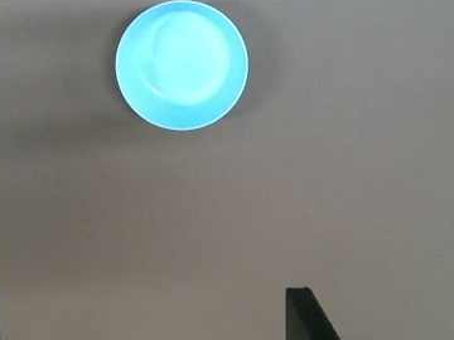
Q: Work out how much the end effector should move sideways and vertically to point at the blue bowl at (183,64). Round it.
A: right by 1 inch; up by 3 inches
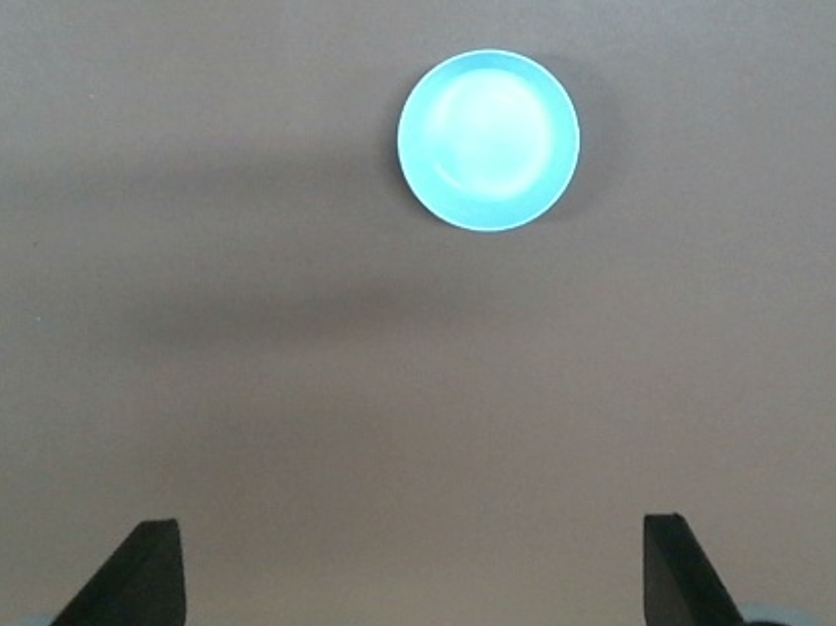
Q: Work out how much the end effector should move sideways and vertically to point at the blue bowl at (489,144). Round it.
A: right by 1 inch; up by 3 inches
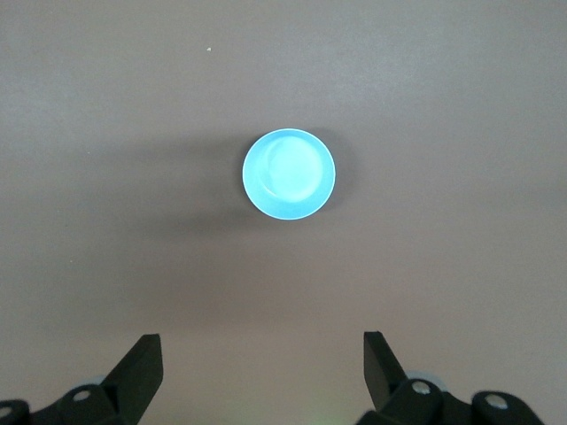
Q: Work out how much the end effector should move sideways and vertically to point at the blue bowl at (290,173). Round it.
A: right by 1 inch; up by 3 inches
